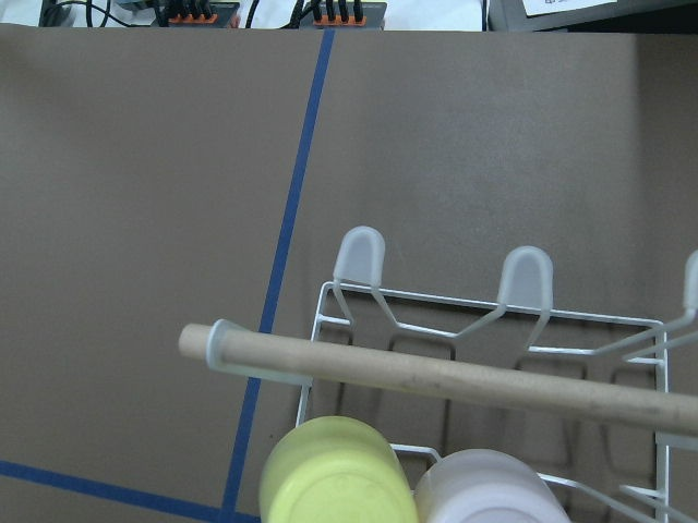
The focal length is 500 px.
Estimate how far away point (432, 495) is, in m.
0.200
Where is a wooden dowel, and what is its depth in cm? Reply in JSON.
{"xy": [369, 367], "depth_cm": 18.3}
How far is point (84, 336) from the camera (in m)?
0.397
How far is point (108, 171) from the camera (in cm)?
44.0
